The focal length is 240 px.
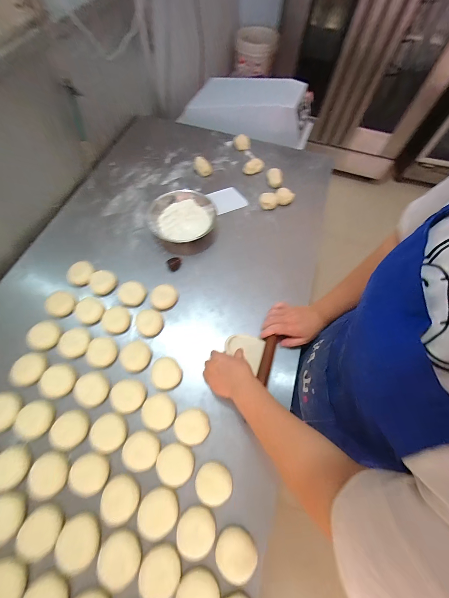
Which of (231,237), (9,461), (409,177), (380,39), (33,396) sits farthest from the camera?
(409,177)

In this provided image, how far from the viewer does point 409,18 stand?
124.1cm

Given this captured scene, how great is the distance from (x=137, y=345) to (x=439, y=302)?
52.8 cm

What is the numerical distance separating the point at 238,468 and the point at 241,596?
17.4 centimetres

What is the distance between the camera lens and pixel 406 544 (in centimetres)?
18.2

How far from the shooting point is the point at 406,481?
0.213 m

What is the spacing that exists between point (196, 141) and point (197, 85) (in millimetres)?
1056

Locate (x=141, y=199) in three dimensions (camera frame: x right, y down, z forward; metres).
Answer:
(-0.267, -0.321, 0.770)

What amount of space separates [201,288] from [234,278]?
0.344 feet

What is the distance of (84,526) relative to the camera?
41.9 cm

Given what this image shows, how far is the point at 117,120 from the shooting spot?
0.927m

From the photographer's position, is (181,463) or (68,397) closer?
(181,463)

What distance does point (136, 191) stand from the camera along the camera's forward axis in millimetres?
785

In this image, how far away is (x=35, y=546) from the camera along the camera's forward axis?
0.392 m

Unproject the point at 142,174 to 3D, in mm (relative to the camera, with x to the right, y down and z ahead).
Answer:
(-283, -427, 818)

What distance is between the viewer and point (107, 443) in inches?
18.33

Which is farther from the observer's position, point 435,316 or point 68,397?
point 68,397

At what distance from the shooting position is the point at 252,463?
0.480 metres

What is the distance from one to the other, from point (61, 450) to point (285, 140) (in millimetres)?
1275

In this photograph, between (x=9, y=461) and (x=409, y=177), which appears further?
(x=409, y=177)

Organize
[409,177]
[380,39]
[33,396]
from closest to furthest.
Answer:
[33,396] < [380,39] < [409,177]

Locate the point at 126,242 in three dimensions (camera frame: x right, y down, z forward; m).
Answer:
(-0.285, -0.165, 0.693)

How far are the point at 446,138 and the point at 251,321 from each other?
2.087 metres
